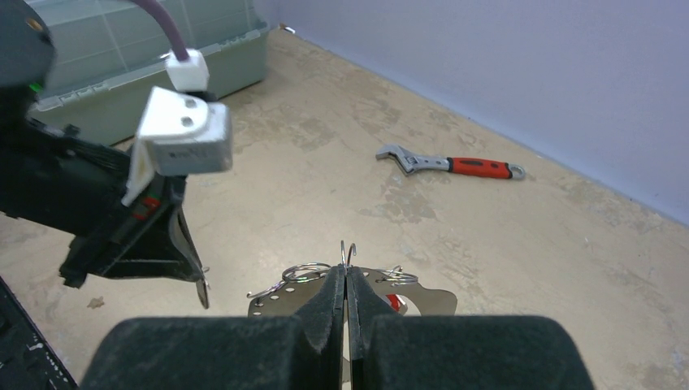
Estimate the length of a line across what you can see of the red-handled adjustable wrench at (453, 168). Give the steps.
Physical size ≈ 24.8 cm
Endpoints: (376, 155), (519, 179)
Size in the image = √((519 - 376)² + (179 - 155)²) = 145 px
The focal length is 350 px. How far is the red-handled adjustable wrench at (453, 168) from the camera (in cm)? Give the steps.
Distance from the camera = focal length · physical size / size in the image = 350 · 24.8 / 145 = 59.9 cm
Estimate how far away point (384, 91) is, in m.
0.745
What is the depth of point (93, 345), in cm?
36.8
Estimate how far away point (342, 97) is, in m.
0.718
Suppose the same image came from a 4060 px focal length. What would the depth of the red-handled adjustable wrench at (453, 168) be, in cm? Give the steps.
Distance from the camera = focal length · physical size / size in the image = 4060 · 24.8 / 145 = 694.4 cm
